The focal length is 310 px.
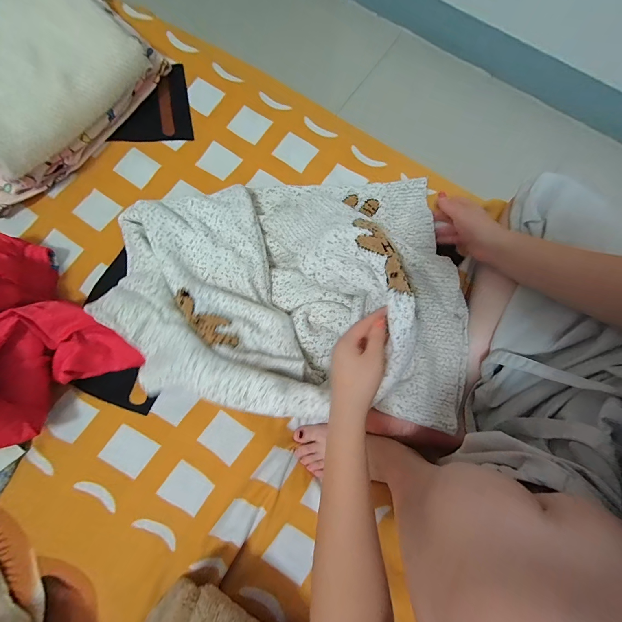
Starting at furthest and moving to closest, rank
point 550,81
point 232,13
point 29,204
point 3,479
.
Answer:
point 232,13
point 550,81
point 29,204
point 3,479

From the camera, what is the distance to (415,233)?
51.5 centimetres

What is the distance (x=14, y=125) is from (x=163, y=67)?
27.3cm

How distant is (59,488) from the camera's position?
446mm

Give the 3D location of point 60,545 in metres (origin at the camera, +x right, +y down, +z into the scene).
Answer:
(-0.358, 0.335, 0.438)

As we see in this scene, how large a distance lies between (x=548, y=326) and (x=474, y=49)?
1.26m

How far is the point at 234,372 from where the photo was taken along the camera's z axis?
38.2 cm

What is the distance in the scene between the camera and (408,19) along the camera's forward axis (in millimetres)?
1170

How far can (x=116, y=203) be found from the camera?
544mm

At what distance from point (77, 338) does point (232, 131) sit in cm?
44.2

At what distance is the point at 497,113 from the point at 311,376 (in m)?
1.50

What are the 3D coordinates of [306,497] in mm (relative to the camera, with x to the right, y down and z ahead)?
(-7, 284, 467)

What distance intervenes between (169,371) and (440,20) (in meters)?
1.49

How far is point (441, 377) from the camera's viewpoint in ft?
1.55

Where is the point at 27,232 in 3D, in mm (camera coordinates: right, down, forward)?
(-486, -134, 525)

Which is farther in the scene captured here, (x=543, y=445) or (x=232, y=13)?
(x=232, y=13)

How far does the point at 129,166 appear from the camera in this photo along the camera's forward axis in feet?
1.82

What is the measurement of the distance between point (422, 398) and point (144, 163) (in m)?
0.62

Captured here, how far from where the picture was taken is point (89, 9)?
1.566 feet

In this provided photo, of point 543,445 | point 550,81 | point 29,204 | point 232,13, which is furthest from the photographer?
point 232,13

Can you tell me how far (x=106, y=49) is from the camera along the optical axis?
48.4 cm

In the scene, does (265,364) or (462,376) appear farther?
(462,376)
